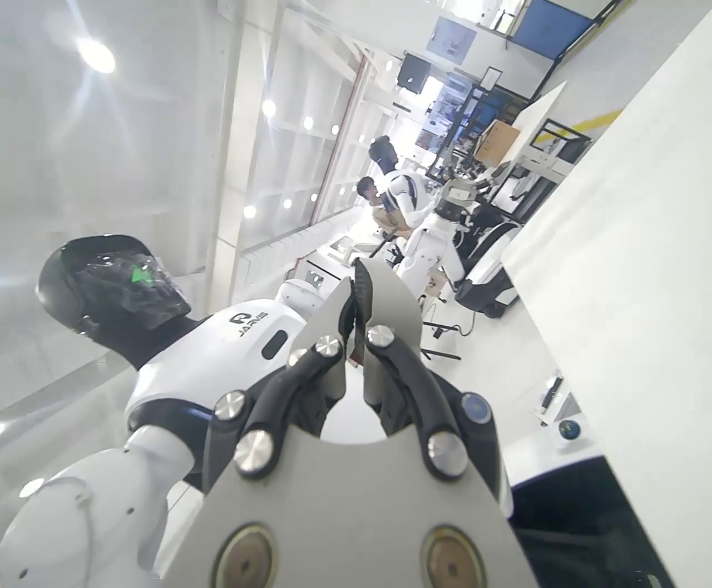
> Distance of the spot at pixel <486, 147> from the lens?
Approximately 164.2 centimeters.
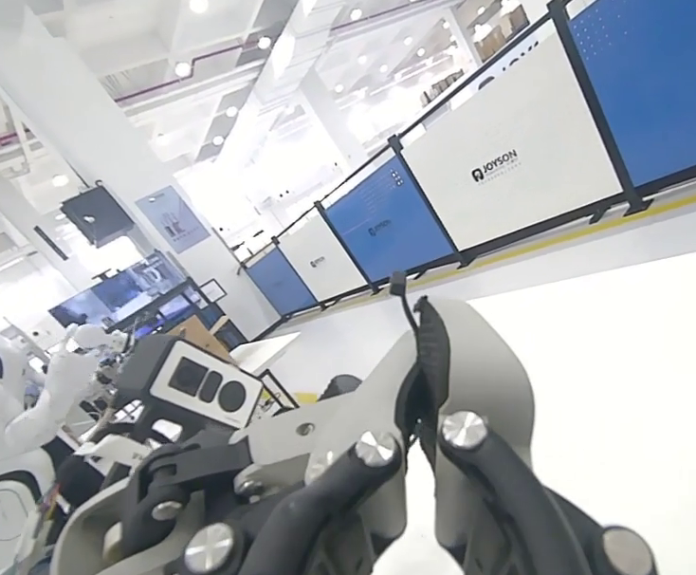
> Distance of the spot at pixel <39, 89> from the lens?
Approximately 478.6 centimeters.
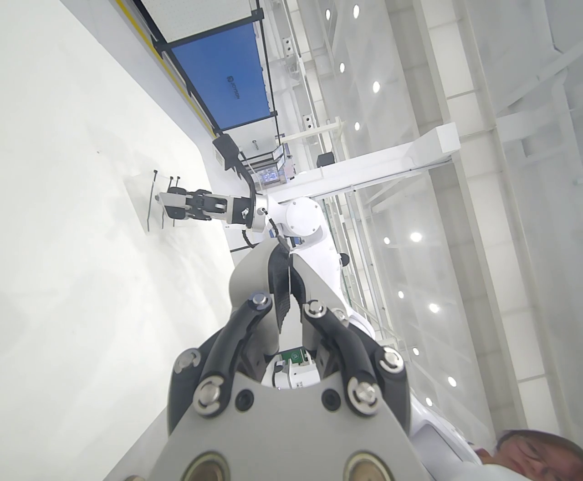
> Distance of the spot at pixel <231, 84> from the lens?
Approximately 238.1 centimeters.
